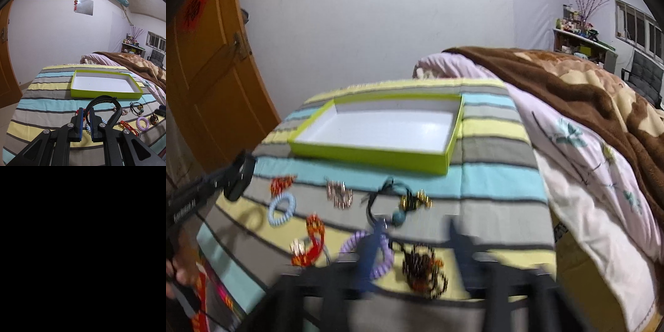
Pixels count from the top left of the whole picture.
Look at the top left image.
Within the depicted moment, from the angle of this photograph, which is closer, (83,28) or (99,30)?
(83,28)

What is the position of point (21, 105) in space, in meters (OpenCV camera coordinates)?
(-0.225, 0.073, 0.211)

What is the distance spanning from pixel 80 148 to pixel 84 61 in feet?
2.52

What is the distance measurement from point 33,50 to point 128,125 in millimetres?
1337

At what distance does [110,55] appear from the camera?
2.539 feet

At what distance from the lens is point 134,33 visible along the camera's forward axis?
1.82 m

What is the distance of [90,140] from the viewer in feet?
0.47

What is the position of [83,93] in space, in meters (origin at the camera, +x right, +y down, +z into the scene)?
(0.003, 0.035, 0.249)

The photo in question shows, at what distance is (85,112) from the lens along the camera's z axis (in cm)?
12.9

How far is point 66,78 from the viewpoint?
0.37 metres

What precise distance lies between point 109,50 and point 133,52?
2.974 ft

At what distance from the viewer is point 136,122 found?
0.562ft

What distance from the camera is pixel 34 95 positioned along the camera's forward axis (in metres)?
0.25

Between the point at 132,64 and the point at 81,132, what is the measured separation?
0.83 m

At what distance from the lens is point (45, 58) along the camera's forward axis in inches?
45.02

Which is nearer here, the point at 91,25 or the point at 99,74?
the point at 99,74

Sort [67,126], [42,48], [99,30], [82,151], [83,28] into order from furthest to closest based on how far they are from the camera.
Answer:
[99,30] > [83,28] > [42,48] > [82,151] > [67,126]
